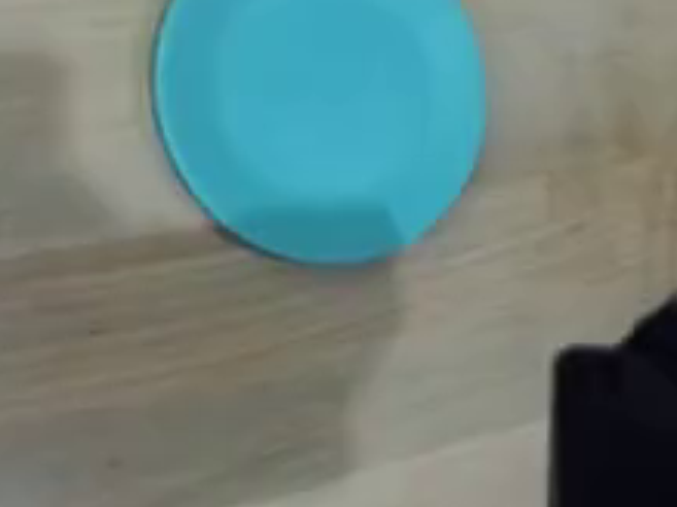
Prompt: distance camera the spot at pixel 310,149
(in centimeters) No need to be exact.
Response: roughly 38 centimeters

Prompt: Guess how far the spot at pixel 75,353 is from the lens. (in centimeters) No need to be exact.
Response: roughly 35 centimeters

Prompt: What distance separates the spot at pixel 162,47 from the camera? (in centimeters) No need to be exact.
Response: roughly 35 centimeters

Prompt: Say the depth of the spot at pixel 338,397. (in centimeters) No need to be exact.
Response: roughly 39 centimeters

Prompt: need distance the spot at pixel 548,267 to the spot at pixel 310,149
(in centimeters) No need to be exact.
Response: roughly 10 centimeters

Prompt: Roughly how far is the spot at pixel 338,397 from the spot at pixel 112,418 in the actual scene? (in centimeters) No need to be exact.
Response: roughly 7 centimeters

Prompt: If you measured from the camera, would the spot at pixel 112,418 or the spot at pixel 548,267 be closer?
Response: the spot at pixel 112,418

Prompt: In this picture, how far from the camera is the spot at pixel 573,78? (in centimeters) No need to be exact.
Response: roughly 42 centimeters

